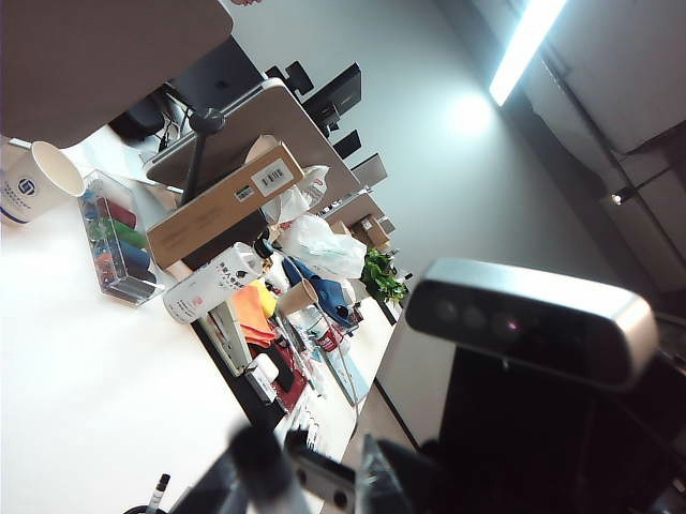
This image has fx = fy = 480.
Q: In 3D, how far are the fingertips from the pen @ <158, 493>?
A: 0.362 m in a straight line.
